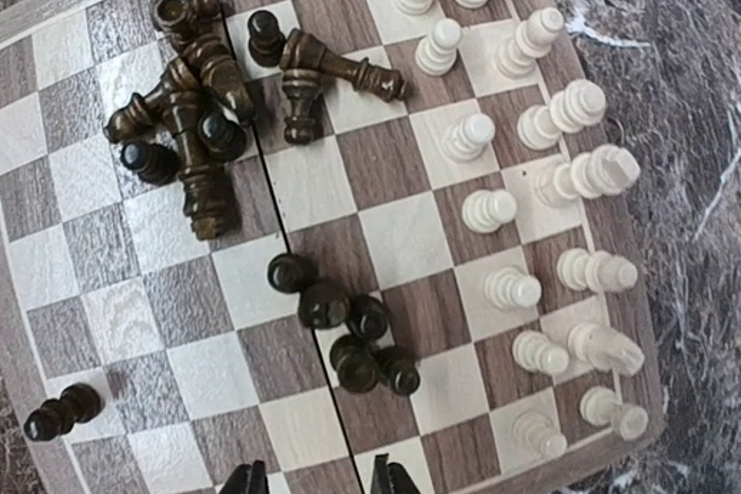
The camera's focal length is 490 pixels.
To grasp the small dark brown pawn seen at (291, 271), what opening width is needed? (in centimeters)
1.3 cm.

